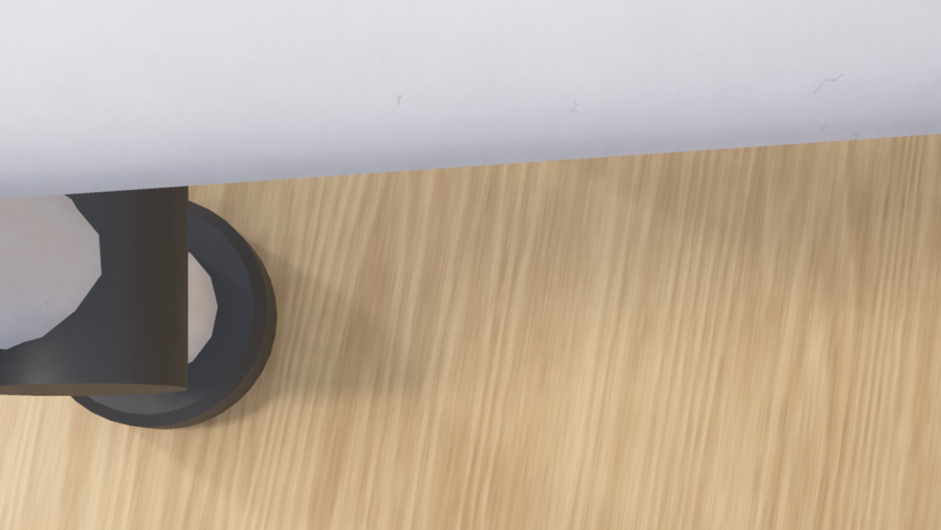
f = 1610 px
The distance between the lens and the point at x=624, y=314 is 57 cm.
The estimated depth of the point at x=434, y=169 from the camera is 57 cm.
From the look of it, the point at x=198, y=216 is 53 cm from the camera.
The point at x=213, y=298 is farther from the camera than the point at x=867, y=135 by 24 cm.
Of the two, the point at x=406, y=279 and the point at x=126, y=149, the one nearest the camera is the point at x=126, y=149.
